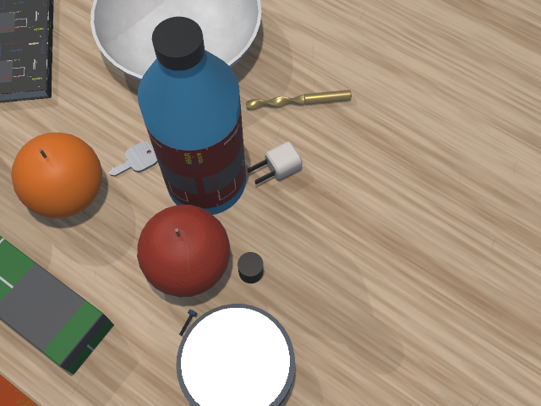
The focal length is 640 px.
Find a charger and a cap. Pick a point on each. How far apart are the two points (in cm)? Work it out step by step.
Charger: pixel (279, 161), depth ≈ 53.5 cm
Cap: pixel (250, 267), depth ≈ 49.8 cm
Offset in the image plane ≈ 8.8 cm
Depth offset = 53.5 - 49.8 = 3.7 cm
Total distance = √(offset in the image plane² + depth offset²) = √(8.8² + 3.7²) = 9.5 cm
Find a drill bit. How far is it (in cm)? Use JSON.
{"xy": [302, 99], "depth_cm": 57.6}
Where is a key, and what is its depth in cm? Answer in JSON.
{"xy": [137, 159], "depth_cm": 55.5}
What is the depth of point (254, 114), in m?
0.577
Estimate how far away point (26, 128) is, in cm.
57.1
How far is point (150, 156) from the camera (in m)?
0.556
